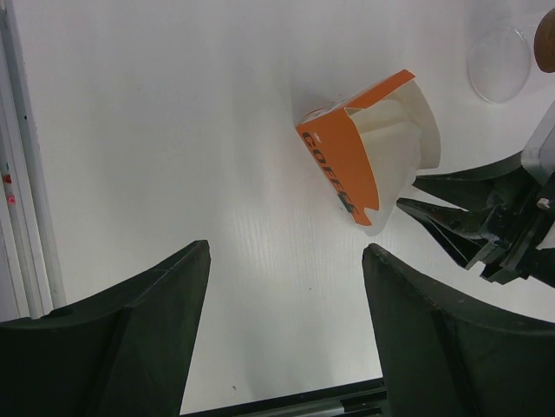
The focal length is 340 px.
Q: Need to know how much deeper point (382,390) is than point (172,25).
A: Just about 10.5 centimetres.
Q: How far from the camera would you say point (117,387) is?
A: Looks like 7.2 centimetres.
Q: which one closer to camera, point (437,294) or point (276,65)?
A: I'd say point (437,294).
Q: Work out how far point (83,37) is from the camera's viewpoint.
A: Around 30.6 centimetres.
